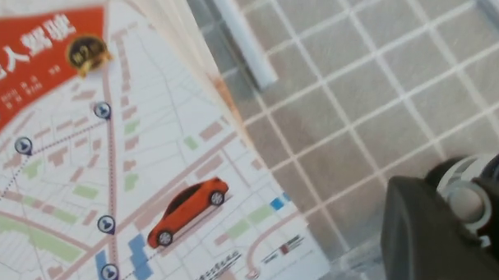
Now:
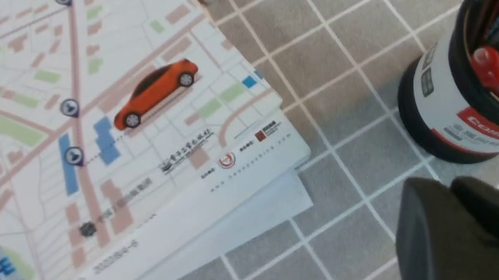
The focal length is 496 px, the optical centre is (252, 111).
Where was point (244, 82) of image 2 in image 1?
[272, 204]
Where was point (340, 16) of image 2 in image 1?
[365, 120]
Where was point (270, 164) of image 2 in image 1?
[292, 279]
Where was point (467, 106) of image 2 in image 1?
hidden
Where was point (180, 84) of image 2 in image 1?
[211, 202]
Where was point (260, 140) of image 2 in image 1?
[284, 253]
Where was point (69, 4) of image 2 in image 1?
[108, 118]
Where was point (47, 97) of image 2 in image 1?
[85, 213]
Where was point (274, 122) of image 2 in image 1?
[297, 237]
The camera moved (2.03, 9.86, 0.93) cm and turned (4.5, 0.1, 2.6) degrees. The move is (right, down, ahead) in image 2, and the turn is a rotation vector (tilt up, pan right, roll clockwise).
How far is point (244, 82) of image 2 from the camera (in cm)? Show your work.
Match in image 1: (272, 204)
Lens distortion: small
With the camera's turn undone = (272, 204) rotated by (-4.5, -0.1, -2.6) degrees = (277, 244)
Parallax in y = 244 − 82 = 162 px
Pixels from centre = 244 − 111 = 133 px
Depth = (focal length × move down − pixels from centre × move ahead) ÷ parallax = (496 × 9.86 − 133 × 0.93) ÷ 162 = (4890.56 − 123.69) ÷ 162 = 4766.87 ÷ 162 = 29.4 cm
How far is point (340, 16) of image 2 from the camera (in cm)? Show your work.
Match in image 1: (365, 120)
Lens distortion: small
With the camera's turn undone = (365, 120) rotated by (-4.5, -0.1, -2.6) degrees = (366, 154)
Parallax in y = 154 − 16 = 138 px
Pixels from centre = 154 − 111 = 43 px
Depth = (focal length × move down − pixels from centre × move ahead) ÷ parallax = (496 × 9.86 − 43 × 0.93) ÷ 138 = (4890.56 − 39.99) ÷ 138 = 4850.57 ÷ 138 = 35.1 cm
